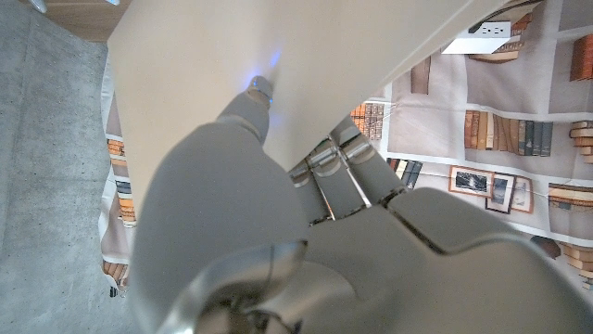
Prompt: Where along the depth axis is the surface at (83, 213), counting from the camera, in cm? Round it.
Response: 86 centimeters.

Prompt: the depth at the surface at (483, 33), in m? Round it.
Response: 0.57 meters.

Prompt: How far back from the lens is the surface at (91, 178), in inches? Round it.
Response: 35 inches.

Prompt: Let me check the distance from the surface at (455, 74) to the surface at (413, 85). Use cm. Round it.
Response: 12 centimeters.

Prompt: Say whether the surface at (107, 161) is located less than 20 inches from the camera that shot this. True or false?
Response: False.

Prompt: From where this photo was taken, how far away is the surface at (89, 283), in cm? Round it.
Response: 90 centimeters.

